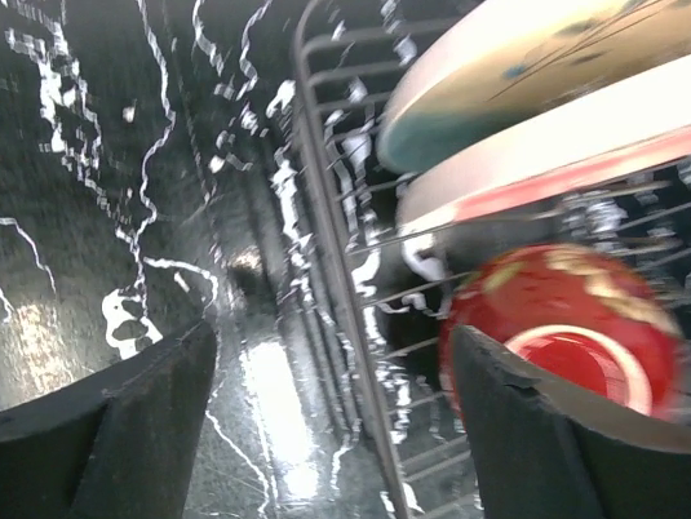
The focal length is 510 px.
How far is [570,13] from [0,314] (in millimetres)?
269

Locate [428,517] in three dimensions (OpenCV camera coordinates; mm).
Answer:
(52, 161, 308)

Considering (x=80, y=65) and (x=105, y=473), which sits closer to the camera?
(x=105, y=473)

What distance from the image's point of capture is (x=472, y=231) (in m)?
0.315

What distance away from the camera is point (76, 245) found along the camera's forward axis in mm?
248

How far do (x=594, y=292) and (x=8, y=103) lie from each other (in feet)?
0.925

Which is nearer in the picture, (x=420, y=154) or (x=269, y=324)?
(x=420, y=154)

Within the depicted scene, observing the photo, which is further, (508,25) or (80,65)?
(80,65)

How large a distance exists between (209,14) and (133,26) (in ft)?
0.128

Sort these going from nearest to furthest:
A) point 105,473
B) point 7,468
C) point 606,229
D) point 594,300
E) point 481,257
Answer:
point 7,468
point 105,473
point 594,300
point 481,257
point 606,229

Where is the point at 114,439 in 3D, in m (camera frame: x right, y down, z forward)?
(-0.038, 0.030, 0.081)

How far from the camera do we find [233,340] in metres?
0.272

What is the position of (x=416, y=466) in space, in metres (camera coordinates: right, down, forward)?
(0.044, 0.128, 0.305)

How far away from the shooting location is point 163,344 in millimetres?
122

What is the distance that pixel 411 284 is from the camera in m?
0.303

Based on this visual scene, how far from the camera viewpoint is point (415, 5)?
0.302 meters

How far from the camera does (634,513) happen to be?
0.061 meters

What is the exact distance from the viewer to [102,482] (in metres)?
0.077

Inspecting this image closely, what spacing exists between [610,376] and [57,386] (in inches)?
9.99

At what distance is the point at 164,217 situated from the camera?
261 millimetres

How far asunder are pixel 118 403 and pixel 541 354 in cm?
17.1

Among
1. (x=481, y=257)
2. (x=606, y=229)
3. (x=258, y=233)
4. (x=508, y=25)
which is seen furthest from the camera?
(x=606, y=229)
